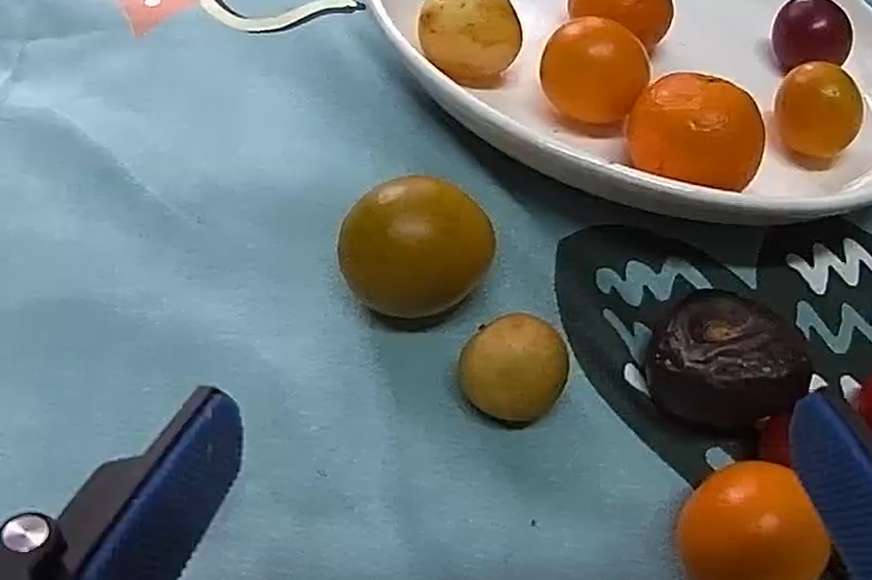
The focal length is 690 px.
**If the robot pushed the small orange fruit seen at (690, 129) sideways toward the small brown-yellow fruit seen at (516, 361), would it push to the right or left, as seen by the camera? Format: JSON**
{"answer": "left"}

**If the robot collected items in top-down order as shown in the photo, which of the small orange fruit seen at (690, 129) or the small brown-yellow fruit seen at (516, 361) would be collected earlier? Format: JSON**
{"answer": "the small orange fruit"}

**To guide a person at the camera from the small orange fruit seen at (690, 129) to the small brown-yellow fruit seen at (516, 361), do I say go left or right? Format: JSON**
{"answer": "left"}

